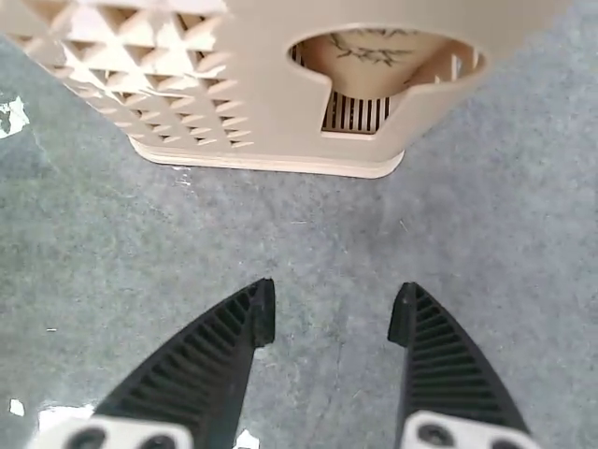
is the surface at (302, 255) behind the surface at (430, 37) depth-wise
Yes.
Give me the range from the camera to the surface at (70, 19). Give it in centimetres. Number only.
9.7
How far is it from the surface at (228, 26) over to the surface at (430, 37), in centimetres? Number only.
4.9
